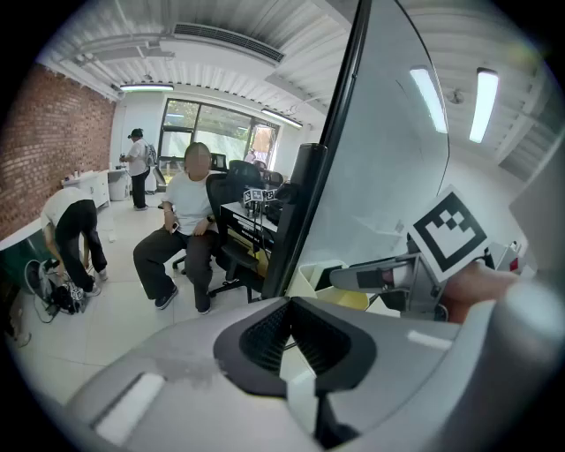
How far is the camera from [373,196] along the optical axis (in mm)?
230

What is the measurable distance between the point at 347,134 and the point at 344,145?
1.5 cm

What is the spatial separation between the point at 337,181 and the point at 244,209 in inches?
25.05

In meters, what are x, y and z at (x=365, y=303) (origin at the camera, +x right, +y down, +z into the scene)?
(0.145, 0.137, 0.195)

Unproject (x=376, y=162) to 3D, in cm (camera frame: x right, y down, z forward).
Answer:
(15.9, -10.9, 19.0)

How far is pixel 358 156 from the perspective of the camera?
16.7cm

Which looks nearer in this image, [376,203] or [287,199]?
[287,199]

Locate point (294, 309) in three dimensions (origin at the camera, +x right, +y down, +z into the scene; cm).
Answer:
(0.8, 6.5, 9.3)

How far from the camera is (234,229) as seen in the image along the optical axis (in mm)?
744

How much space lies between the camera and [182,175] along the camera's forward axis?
26.44 inches

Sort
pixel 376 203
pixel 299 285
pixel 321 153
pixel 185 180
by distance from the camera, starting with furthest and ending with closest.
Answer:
pixel 185 180 → pixel 376 203 → pixel 299 285 → pixel 321 153

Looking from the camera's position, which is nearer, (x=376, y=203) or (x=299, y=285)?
(x=299, y=285)

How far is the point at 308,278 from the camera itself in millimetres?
220

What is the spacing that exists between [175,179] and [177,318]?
940 mm

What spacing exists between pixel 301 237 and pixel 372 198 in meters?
0.17

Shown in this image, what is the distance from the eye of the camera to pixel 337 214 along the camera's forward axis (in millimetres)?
202

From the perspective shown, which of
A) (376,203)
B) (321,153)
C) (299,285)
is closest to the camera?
(321,153)

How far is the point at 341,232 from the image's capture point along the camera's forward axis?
0.761 feet

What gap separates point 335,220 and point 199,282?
2.786 ft

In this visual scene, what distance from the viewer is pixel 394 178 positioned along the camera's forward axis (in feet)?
0.78

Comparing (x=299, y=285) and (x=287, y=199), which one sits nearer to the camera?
(x=287, y=199)

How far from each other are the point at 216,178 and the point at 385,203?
0.77 m

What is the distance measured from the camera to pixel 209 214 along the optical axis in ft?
2.54
